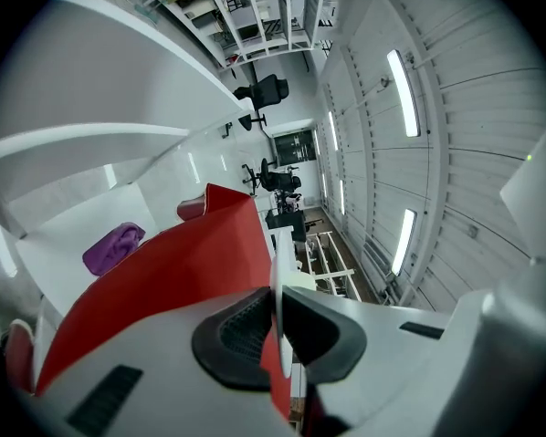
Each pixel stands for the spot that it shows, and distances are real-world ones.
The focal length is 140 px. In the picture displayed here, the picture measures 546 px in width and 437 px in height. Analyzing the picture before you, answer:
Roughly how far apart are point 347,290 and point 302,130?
13.292 ft

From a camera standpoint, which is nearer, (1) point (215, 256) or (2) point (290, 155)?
(1) point (215, 256)

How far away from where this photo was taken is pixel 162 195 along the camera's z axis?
0.678 meters

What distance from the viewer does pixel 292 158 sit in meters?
3.789

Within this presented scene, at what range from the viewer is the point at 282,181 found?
7.458 feet

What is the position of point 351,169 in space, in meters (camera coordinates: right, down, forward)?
(2.029, -1.275, 3.186)

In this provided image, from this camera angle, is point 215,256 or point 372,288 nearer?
point 215,256

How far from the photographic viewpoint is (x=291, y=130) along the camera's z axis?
11.799 feet

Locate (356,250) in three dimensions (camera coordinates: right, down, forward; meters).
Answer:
(2.252, 0.852, 3.352)

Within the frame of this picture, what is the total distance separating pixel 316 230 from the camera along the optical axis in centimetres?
397.4

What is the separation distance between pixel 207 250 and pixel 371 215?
327.7cm

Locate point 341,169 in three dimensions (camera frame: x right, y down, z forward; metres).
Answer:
(1.964, -1.431, 3.658)

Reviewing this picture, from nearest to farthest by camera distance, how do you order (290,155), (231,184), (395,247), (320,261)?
(231,184)
(395,247)
(320,261)
(290,155)

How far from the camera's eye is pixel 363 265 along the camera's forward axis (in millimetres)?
2770

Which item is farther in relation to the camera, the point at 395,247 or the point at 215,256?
the point at 395,247

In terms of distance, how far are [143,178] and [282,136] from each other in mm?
3807

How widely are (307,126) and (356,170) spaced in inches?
74.71

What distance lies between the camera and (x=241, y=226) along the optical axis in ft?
0.713

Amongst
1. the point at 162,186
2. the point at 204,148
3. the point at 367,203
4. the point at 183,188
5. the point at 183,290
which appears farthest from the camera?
the point at 367,203

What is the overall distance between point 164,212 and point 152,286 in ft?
2.679

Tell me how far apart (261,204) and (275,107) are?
296.7cm

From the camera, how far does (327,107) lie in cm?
299.3

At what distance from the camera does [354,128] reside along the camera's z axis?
8.202 feet
